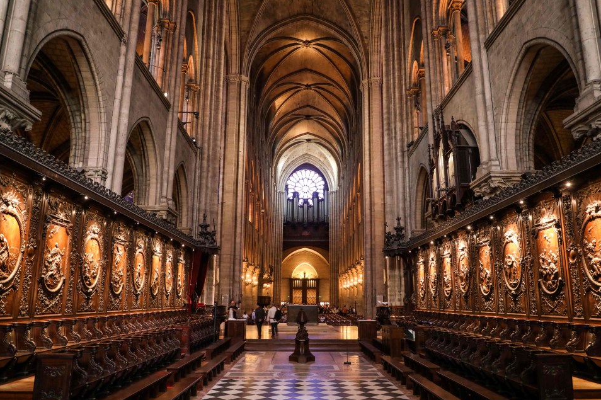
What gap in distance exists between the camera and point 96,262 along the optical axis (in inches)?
354

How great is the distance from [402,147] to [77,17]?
14633 millimetres

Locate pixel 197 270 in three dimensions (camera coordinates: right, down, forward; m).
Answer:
(-3.74, 2.56, 17.15)

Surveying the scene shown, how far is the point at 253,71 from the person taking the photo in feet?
107

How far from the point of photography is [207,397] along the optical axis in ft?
23.7

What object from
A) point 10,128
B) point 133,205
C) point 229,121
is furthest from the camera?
point 229,121

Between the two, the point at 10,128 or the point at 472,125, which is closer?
the point at 10,128

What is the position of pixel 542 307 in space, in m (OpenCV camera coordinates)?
(3.99, 1.77, 7.79)

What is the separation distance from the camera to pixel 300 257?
2205 inches

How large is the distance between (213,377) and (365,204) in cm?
1797

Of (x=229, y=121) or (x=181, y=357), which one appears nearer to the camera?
(x=181, y=357)

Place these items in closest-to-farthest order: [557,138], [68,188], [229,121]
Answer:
[68,188]
[557,138]
[229,121]

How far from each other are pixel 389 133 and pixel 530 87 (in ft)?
38.6

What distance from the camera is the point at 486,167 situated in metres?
10.6

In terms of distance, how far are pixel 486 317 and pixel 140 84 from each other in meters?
10.0

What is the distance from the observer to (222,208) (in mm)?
24745

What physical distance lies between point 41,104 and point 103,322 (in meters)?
11.1

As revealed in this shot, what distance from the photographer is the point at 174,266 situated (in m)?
15.0

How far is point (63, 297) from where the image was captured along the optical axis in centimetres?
767

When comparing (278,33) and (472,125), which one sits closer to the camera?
(472,125)

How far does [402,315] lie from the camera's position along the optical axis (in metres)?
16.9

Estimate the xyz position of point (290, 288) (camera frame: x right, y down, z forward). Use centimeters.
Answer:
(-122, 1040, 5575)

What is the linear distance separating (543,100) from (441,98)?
189 inches
